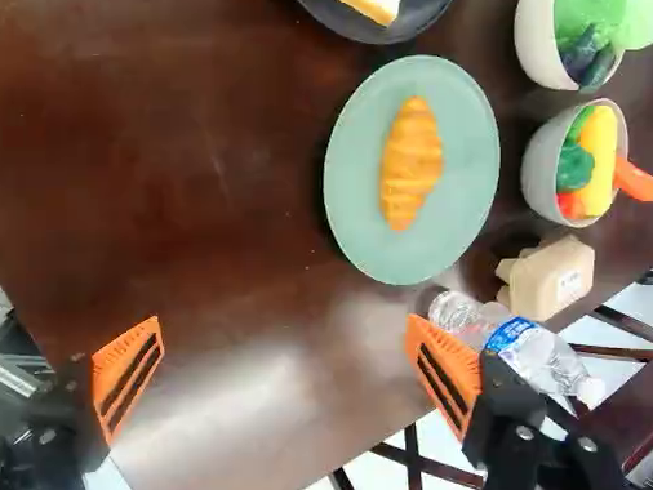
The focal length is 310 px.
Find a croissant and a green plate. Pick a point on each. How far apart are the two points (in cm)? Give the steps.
Croissant: pixel (412, 164), depth ≈ 33.1 cm
Green plate: pixel (355, 187), depth ≈ 35.5 cm
Offset in the image plane ≈ 5.9 cm
Depth offset = 35.5 - 33.1 = 2.4 cm
Distance = √(offset in the image plane² + depth offset²) = √(5.9² + 2.4²) = 6.4 cm
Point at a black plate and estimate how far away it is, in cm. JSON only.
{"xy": [426, 8], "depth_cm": 32.7}
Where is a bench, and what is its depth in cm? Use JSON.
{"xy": [53, 173], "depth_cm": 25.3}
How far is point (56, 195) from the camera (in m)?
0.26
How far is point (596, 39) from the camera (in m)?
0.32
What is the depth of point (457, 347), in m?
0.15
